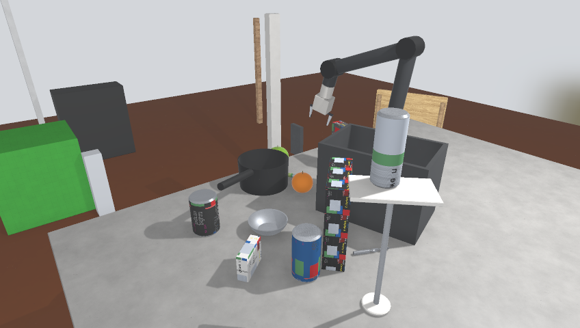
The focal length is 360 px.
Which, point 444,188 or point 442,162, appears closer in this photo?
point 442,162

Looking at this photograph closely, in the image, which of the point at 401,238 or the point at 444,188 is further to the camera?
the point at 444,188

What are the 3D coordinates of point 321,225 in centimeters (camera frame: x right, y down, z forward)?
(8.8, 17.4, 102.5)

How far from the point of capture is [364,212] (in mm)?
996

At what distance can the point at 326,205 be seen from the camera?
784 millimetres

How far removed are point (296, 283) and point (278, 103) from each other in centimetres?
188.4

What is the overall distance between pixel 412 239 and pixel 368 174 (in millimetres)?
203

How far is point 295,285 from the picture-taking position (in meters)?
0.813

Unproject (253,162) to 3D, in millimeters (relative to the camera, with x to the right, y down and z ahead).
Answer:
(-130, -6, 1286)

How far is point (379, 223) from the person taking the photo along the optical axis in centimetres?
98.2

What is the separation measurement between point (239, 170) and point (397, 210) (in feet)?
1.691

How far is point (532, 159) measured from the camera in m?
1.431

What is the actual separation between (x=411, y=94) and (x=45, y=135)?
237.5 centimetres

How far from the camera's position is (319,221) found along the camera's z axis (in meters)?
1.040

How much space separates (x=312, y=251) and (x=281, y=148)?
609mm

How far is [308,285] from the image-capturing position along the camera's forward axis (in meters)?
0.815

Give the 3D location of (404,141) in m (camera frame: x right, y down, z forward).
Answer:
(0.191, -0.038, 0.604)

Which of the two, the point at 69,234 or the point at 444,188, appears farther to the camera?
the point at 444,188

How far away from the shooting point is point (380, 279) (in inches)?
28.58

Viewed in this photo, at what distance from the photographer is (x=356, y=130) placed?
3.720 feet

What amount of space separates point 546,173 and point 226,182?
115.6 centimetres
